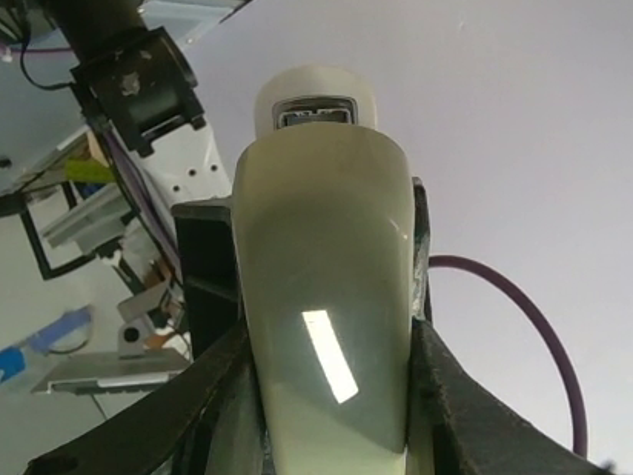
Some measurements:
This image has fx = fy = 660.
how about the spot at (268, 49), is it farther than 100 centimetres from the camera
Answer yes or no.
no
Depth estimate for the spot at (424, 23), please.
73.5 centimetres
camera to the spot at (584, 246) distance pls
73.9 centimetres
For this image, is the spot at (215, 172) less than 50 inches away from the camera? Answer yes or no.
yes
